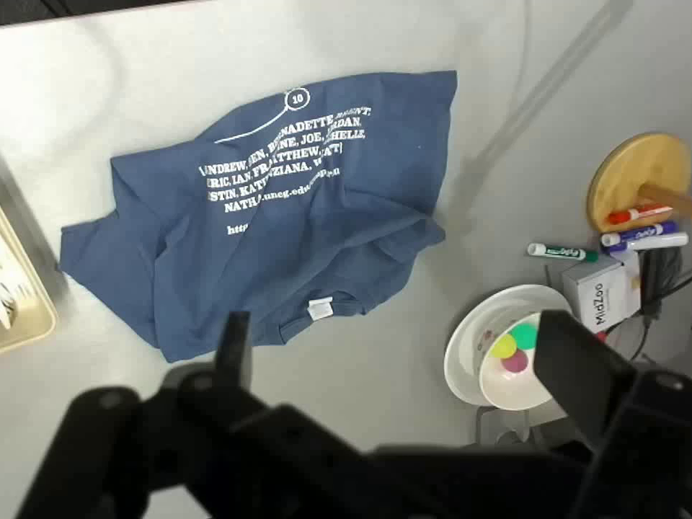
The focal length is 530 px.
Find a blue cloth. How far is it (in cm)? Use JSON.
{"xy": [269, 218], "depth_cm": 66.4}
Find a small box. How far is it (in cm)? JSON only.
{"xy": [595, 283], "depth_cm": 81.5}
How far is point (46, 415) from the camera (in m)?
0.740
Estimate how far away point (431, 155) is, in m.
0.691
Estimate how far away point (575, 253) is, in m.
0.815
